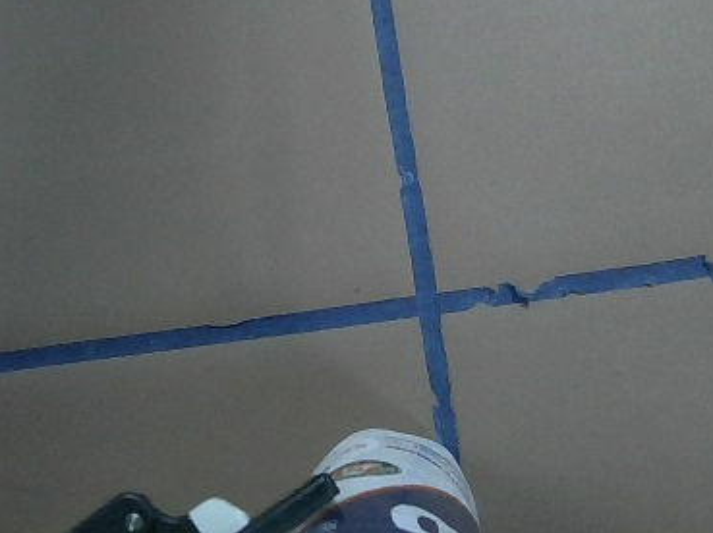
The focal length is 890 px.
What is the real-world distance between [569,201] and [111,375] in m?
0.24

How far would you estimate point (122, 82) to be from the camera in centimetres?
44.9

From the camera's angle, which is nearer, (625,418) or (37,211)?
(625,418)

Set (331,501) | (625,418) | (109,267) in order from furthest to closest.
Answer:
(109,267) > (625,418) > (331,501)

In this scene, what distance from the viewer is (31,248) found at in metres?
0.45

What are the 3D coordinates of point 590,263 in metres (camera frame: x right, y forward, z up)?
(0.108, 0.421, 0.001)

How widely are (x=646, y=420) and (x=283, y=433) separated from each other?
168 millimetres

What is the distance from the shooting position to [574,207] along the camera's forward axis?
42.4 centimetres

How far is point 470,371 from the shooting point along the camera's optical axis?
16.59 inches

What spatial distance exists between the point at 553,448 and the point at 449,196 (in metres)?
0.13

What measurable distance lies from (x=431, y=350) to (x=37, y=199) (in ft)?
0.70

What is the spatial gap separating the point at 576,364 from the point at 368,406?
0.10 m

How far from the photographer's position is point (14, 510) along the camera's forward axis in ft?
1.42

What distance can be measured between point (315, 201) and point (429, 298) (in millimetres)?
72

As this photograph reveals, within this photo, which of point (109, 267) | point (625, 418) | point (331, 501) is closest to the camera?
point (331, 501)

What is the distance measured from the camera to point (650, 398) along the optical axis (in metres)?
0.41

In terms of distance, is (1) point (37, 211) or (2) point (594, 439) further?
(1) point (37, 211)

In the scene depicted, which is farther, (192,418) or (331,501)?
(192,418)

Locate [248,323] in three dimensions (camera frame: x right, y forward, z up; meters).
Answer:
(-0.053, 0.433, -0.028)

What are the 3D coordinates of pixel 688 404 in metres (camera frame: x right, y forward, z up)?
(0.150, 0.412, -0.063)

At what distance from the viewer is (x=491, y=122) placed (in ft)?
1.41

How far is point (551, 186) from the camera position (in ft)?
1.40

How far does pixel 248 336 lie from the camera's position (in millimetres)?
433
